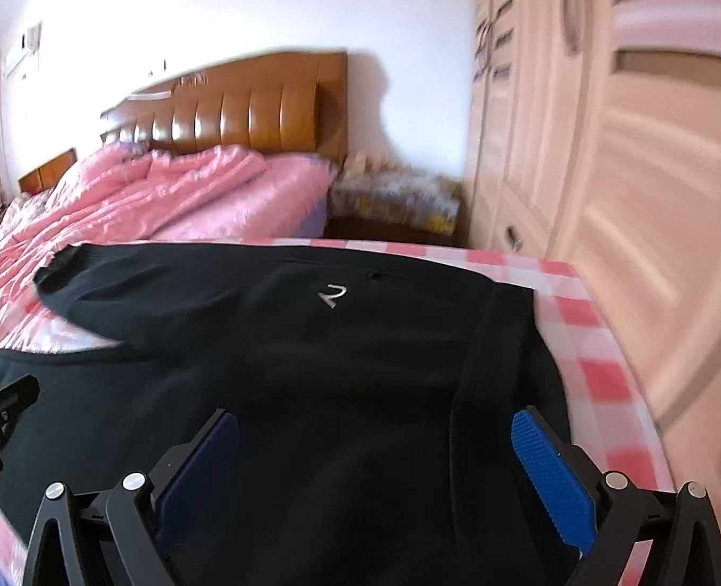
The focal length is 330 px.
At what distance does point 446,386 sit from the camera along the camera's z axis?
0.232 meters

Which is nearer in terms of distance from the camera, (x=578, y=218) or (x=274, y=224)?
(x=578, y=218)

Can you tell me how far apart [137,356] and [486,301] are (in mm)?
367

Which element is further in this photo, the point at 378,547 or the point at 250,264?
the point at 250,264

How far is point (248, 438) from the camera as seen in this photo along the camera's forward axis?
211 millimetres

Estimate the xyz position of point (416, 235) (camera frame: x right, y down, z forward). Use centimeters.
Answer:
(24.1, -25.4, 142.2)

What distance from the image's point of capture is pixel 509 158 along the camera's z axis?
828 millimetres

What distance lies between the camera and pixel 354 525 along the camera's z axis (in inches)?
6.20

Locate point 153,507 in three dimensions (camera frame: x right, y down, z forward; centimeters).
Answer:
(-5.1, 5.0, 5.5)

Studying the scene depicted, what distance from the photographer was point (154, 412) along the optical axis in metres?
0.227

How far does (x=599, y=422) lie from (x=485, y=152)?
1.164m

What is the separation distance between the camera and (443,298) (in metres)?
0.331

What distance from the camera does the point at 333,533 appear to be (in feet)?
0.506

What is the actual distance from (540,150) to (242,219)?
0.769 meters

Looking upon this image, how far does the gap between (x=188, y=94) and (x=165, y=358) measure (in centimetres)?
187.5

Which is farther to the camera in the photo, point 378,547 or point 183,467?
point 378,547

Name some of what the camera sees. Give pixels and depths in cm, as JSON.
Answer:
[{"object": "brown padded headboard", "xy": [245, 110], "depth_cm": 144.3}, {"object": "pink quilt", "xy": [161, 202], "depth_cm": 92.0}, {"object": "pants", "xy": [319, 372], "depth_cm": 25.2}, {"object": "cluttered nightstand", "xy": [396, 202], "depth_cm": 136.0}]

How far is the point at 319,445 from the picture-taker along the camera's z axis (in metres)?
0.206
